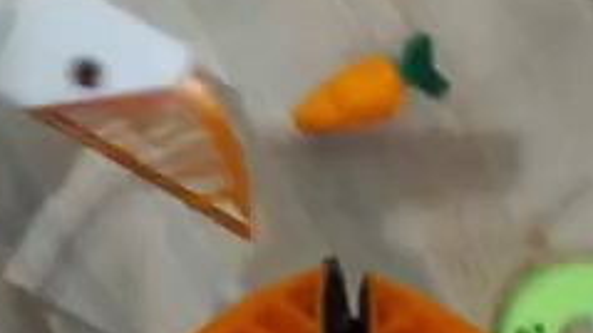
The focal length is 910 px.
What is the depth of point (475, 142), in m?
0.461
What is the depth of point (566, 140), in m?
0.465
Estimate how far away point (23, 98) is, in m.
0.266
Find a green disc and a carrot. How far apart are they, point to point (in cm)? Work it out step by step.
Green disc: at (581, 301), depth ≈ 45.4 cm
Carrot: at (356, 100), depth ≈ 42.7 cm
Gap across the image ≈ 14.9 cm
Depth gap = 45.4 − 42.7 = 2.7 cm
Distance = √(gap across the image² + depth gap²) = √(14.9² + 2.7²) = 15.1 cm
